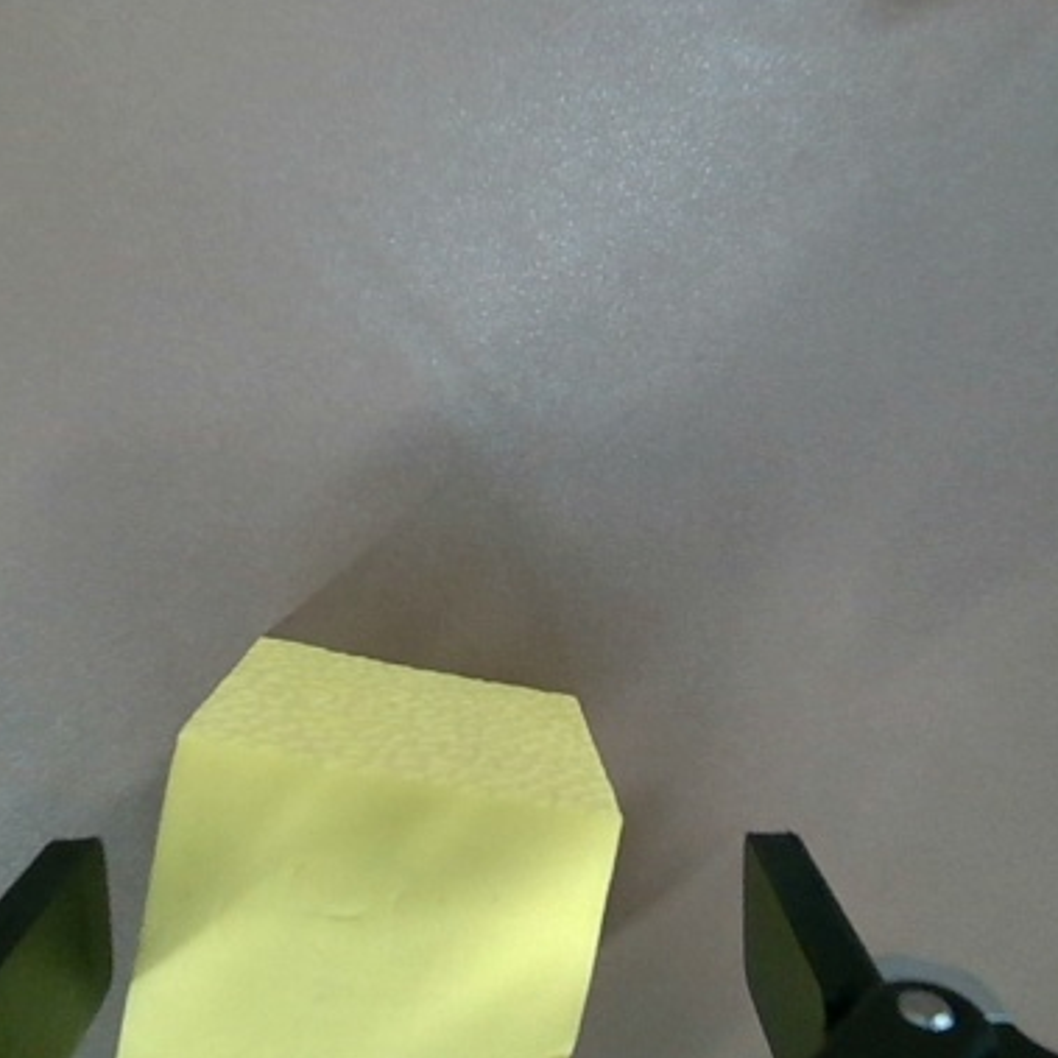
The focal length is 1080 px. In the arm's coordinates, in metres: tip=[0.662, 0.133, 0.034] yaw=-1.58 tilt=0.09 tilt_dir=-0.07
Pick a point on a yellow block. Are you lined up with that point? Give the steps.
Yellow block: pixel (383, 905)
Going straight down, the gripper lands at: (427, 852)
Gap right in the picture ≈ -0.004 m
Gap up in the picture ≈ 0.002 m
Picture right, in the arm's axes = (cos(yaw), sin(yaw)) = (cos(-1.58), sin(-1.58)) = (-0.009, -1.000)
Picture up, in the arm's axes = (-sin(yaw), cos(yaw)) = (1.000, -0.009)
Move = gap right · picture right + gap up · picture up = -0.004 · (-0.009, -1.000) + 0.002 · (1.000, -0.009) = (0.002, 0.004) m
Target = tip + move = (0.662, 0.133) + (0.002, 0.004) = (0.664, 0.137) m
Length of the move = √(0.002² + 0.004²) = 0.004 m
Lined up (within 0.02 m)? 0.004 < 0.02, so yes
